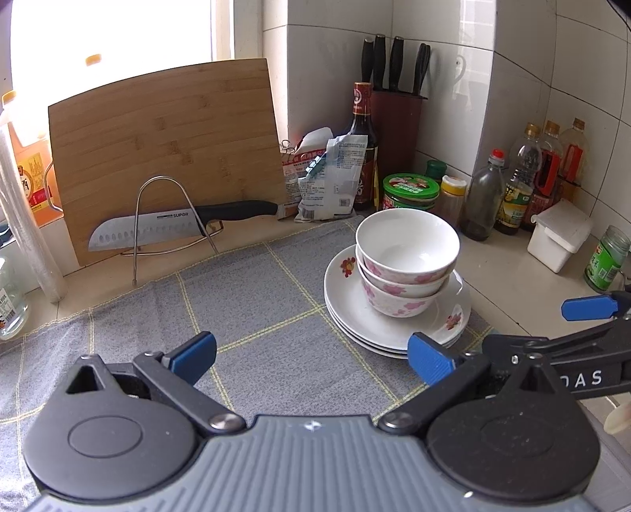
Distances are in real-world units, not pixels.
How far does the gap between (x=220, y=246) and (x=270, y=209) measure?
105 mm

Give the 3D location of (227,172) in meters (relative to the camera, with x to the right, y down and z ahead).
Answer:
(-0.136, -0.130, 0.430)

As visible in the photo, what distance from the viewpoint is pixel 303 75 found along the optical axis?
18.95 inches

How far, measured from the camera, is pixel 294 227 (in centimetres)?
52.3

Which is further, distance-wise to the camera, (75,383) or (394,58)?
(394,58)

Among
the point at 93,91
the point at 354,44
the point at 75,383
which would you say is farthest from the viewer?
the point at 354,44

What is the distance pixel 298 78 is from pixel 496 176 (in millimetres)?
402

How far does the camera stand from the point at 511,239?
52.4cm

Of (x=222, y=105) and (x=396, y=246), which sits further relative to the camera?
(x=222, y=105)

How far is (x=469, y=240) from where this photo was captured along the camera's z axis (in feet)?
1.691

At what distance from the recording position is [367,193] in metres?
0.550

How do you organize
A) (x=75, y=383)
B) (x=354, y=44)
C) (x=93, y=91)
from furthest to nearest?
(x=354, y=44)
(x=93, y=91)
(x=75, y=383)

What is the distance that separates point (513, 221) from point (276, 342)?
52.6 centimetres

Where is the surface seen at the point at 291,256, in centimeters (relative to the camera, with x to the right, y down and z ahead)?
(-3.7, 0.0, 46.0)

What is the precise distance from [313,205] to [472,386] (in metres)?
0.467

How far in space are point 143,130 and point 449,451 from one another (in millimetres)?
464

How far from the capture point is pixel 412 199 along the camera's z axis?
474 millimetres

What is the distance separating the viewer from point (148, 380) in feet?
0.245

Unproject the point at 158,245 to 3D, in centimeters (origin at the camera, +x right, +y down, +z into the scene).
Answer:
(-27.2, -2.0, 46.2)

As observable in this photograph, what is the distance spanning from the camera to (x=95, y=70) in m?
0.369

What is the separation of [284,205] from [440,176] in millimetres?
306

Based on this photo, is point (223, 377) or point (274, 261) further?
point (274, 261)

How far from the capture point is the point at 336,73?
20.06 inches
